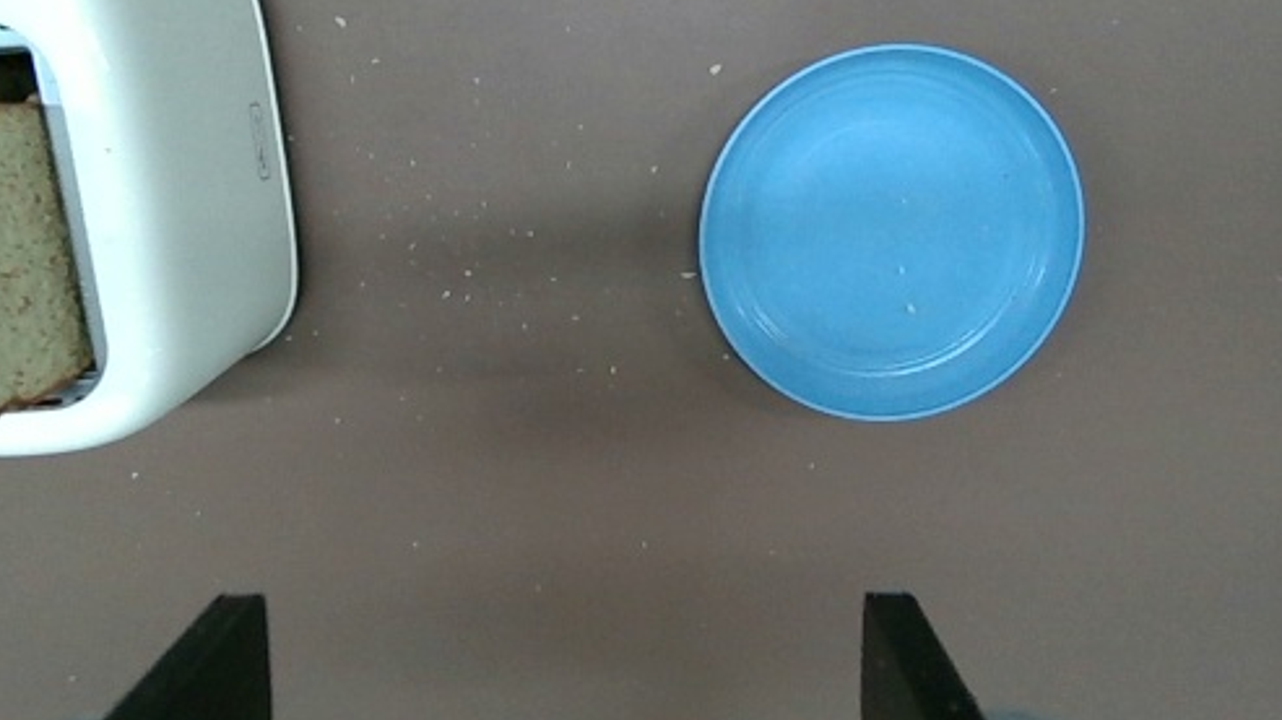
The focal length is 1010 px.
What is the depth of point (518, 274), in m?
0.55
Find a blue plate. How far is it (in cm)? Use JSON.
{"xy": [890, 232], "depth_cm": 53.8}
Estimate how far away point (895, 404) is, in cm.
54.5
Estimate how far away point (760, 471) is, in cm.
57.4
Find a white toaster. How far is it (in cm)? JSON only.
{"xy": [170, 157], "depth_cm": 40.4}
